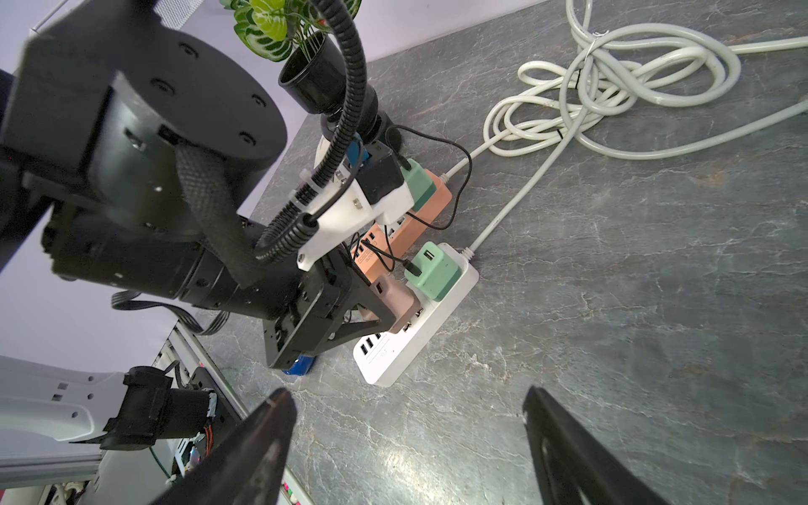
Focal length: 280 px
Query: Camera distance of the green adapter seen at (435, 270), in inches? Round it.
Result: It's roughly 10 inches from the lens.
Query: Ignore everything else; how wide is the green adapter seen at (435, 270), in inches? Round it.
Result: Close to 2 inches.
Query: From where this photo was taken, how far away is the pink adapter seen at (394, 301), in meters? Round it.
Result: I'd say 0.25 meters.
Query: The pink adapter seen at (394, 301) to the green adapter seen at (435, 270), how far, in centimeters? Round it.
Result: My estimate is 5 centimeters.
